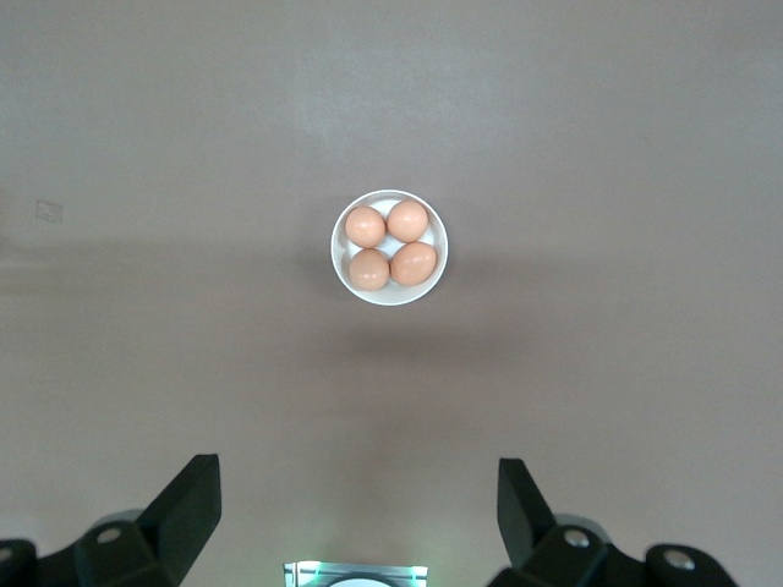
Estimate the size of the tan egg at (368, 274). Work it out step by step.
True size: about 4.2 cm
Opposite edges: (368, 250), (368, 290)
Size in the image = 290 - 250 = 40 px
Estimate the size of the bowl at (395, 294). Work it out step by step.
True size: about 12.0 cm
Opposite edges: (389, 190), (389, 305)
Size in the image = 305 - 190 = 115 px
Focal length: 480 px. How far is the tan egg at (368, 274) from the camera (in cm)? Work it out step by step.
Depth = focal length * true size / size in the image = 480 * 4.2 / 40 = 50.4 cm
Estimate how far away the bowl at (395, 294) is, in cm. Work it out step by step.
Depth = focal length * true size / size in the image = 480 * 12.0 / 115 = 50.1 cm
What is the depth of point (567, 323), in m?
0.547
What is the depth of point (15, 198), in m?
0.527
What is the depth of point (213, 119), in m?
0.498
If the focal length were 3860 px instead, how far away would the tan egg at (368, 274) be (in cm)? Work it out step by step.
Depth = focal length * true size / size in the image = 3860 * 4.2 / 40 = 405.3 cm
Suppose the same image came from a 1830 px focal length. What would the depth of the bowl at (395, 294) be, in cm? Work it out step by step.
Depth = focal length * true size / size in the image = 1830 * 12.0 / 115 = 191.0 cm
